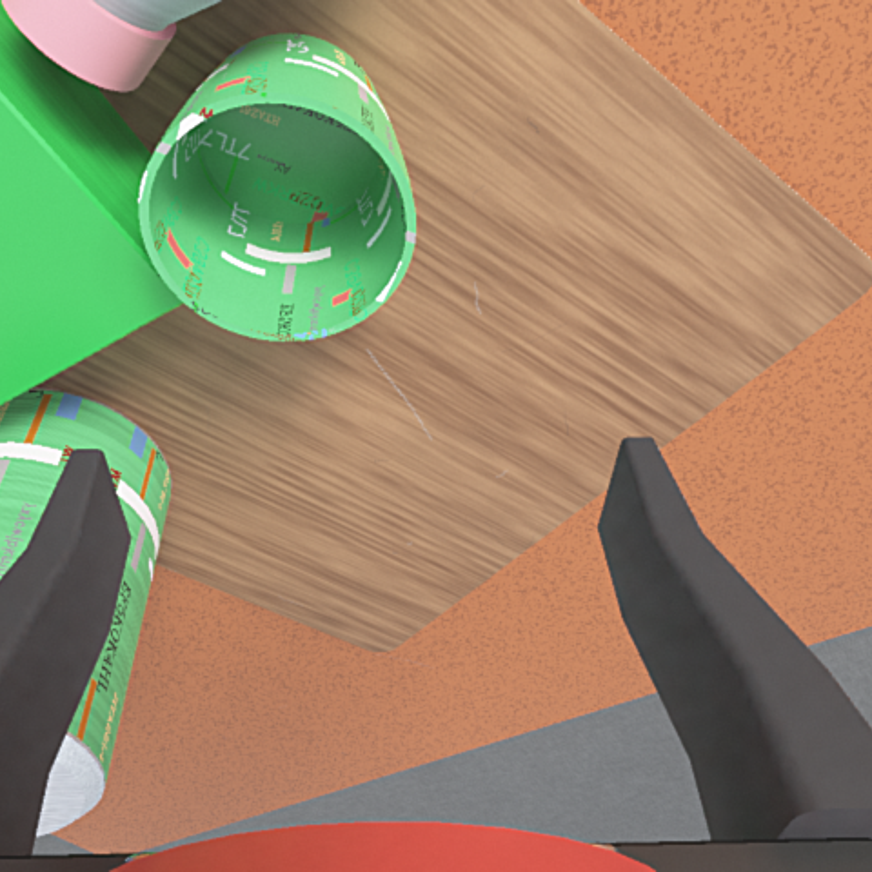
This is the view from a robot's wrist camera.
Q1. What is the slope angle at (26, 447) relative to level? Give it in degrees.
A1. 90°

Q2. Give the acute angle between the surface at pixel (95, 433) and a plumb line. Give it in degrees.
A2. 0°

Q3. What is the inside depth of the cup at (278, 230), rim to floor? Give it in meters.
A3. 0.04 meters

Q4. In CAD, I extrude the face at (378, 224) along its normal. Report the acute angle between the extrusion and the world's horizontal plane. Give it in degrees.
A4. 7°

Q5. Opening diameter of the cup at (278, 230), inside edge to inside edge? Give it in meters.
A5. 0.05 meters

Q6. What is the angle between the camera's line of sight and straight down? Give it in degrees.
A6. 43°

